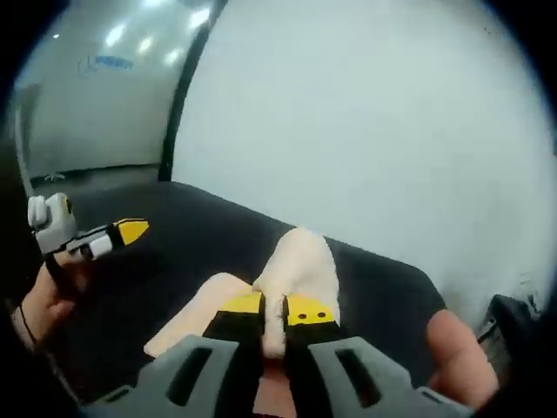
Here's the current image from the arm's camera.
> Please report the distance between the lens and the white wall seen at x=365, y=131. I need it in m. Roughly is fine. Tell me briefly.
0.52 metres from the camera.
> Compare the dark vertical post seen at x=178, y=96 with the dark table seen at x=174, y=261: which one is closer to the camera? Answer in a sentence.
It's the dark table.
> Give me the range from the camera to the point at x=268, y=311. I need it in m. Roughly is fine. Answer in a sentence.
It's 0.10 metres away.
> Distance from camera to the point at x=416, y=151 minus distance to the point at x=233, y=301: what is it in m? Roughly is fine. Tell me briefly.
0.37 metres farther.
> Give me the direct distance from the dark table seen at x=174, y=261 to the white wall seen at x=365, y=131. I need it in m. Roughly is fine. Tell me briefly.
Approximately 0.64 metres.
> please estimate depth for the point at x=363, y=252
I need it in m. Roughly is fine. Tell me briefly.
Looks like 0.57 metres.
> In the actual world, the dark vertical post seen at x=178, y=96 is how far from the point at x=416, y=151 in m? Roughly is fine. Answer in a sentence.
It's about 1.04 metres.
